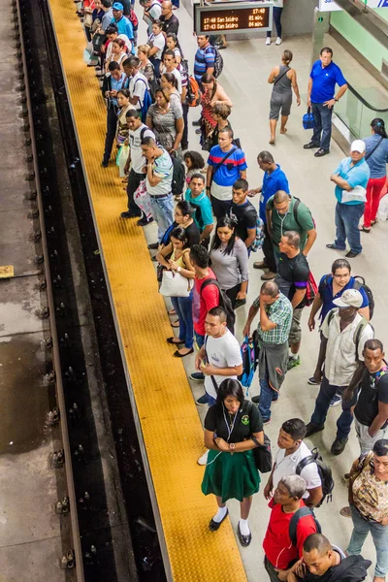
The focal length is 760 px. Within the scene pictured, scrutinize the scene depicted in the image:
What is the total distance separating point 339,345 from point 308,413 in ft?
4.15

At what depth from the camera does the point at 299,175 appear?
10.8 m

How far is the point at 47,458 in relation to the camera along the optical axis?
7.06m

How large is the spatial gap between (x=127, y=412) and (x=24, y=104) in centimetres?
748

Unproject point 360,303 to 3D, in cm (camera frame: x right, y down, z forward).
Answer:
(128, 9, 586)

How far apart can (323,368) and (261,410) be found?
0.75 meters

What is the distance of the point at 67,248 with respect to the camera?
1140 centimetres

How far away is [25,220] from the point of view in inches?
412

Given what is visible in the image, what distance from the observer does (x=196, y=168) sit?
7973 millimetres

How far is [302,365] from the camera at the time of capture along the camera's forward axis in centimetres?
758

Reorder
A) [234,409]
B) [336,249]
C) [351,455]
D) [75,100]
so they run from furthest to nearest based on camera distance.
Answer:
[75,100], [336,249], [351,455], [234,409]

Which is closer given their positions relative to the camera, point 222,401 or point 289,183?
point 222,401

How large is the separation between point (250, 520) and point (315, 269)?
3.57 metres

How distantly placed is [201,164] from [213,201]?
0.79 meters

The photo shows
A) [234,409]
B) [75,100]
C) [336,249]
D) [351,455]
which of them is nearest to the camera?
[234,409]

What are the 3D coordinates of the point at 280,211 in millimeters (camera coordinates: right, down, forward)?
(831, -757, 7277)

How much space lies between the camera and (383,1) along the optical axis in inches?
393

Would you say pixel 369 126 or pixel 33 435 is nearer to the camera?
pixel 33 435

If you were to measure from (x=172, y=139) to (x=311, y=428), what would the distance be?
4336 mm

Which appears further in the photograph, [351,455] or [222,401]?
[351,455]

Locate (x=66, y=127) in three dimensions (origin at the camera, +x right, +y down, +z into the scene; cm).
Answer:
(-249, -318, 1481)

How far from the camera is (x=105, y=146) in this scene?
10.9 m

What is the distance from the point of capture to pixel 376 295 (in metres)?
8.36
